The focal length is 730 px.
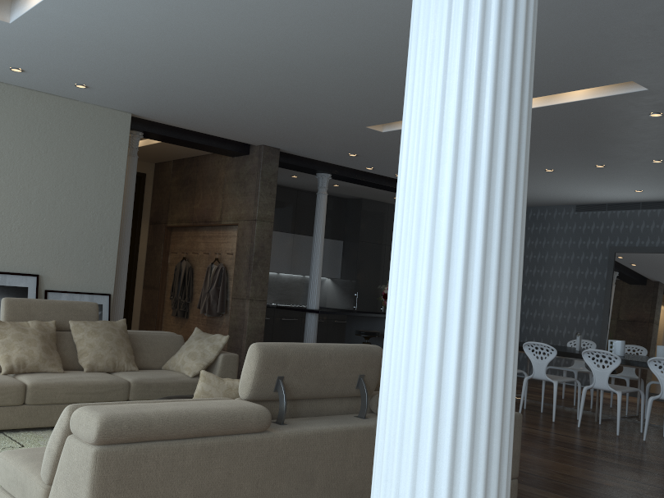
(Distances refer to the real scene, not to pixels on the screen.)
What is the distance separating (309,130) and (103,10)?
349 centimetres

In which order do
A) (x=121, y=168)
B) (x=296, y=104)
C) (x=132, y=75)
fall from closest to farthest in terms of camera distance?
(x=132, y=75) < (x=296, y=104) < (x=121, y=168)

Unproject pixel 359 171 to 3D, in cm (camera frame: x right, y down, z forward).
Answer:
(41, -114, 1076)

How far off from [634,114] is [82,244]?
18.5ft

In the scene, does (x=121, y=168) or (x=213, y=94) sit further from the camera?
(x=121, y=168)

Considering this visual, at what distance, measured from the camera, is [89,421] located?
2.61 metres

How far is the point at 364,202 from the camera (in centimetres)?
1352

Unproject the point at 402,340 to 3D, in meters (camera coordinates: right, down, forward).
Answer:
(0.09, 0.11, 0.90)

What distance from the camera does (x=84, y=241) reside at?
778 cm

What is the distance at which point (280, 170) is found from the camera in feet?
36.6

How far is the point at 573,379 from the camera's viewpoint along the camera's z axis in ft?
26.4

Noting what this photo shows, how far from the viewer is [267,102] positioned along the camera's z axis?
7159 mm

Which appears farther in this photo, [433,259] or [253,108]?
[253,108]

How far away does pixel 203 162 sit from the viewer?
34.0 feet

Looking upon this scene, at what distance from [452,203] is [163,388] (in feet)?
17.8

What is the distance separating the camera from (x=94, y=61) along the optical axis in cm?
625

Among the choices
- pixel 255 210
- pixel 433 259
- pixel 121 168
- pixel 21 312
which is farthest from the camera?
pixel 255 210

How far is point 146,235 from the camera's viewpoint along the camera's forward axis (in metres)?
11.4

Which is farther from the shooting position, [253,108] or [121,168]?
[121,168]

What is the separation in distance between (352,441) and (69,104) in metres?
5.71

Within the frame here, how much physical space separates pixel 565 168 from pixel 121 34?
5.88 meters

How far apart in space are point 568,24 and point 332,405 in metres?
2.82

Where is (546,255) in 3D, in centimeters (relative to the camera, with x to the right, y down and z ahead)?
(370, 11, 1249)
